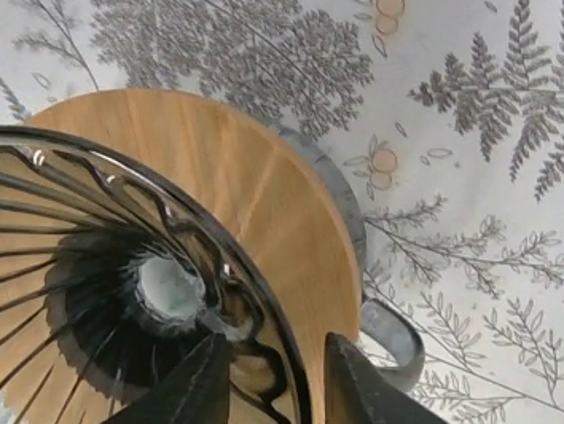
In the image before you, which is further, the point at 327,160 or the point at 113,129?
the point at 327,160

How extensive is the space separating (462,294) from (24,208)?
0.178 metres

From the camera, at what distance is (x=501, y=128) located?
0.247m

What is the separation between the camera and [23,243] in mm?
169

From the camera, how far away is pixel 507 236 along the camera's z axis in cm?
25.4

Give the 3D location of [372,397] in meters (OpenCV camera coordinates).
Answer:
(0.014, 0.030, 0.098)

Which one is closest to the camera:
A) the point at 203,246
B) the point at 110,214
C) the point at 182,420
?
the point at 182,420

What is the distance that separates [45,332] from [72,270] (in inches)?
0.77

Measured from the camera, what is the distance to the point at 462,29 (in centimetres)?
24.3

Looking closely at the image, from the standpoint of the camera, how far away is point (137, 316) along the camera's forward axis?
18.6 cm

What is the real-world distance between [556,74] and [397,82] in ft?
0.194

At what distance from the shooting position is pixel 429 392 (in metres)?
0.273

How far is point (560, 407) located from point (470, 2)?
0.560ft

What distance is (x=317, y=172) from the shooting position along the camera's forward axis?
0.265 meters

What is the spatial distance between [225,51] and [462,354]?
163 mm

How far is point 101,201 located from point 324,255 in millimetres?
58

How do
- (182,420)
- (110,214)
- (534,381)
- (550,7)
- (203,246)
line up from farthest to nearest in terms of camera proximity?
(534,381) > (550,7) > (110,214) > (203,246) > (182,420)

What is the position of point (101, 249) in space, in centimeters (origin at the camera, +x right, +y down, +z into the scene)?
(-5.1, 1.1, 17.6)

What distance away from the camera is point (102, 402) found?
6.94 inches

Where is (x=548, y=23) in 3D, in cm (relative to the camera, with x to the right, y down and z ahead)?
(9.9, -6.9, 23.7)

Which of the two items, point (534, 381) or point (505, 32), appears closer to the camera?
point (505, 32)

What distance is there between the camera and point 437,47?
0.246m

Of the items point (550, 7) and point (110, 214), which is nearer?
point (110, 214)
